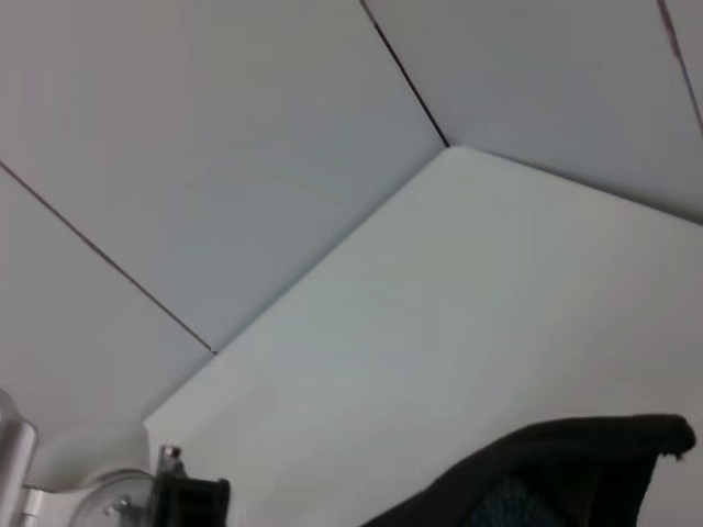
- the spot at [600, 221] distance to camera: 60.6 centimetres.
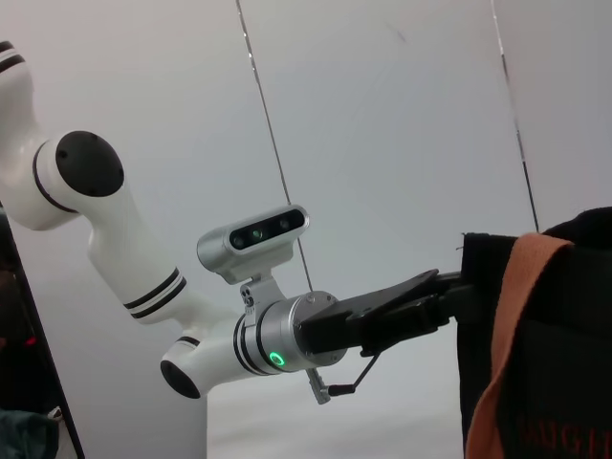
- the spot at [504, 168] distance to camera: 93.4 centimetres.
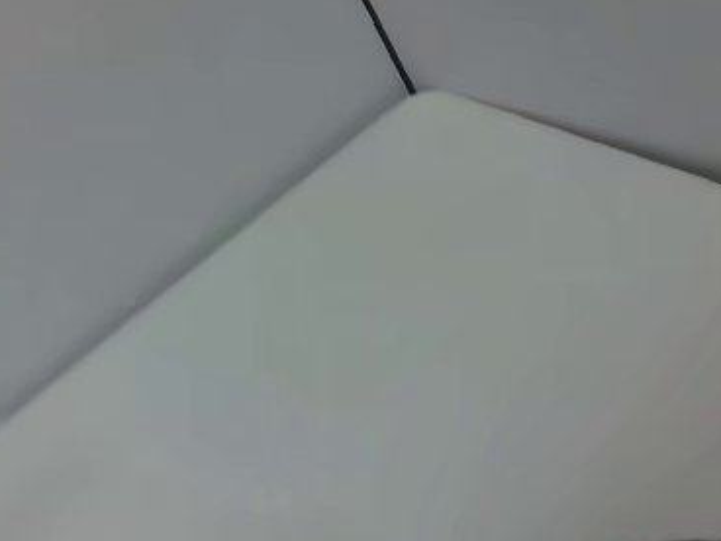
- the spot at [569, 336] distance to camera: 57.3 centimetres.
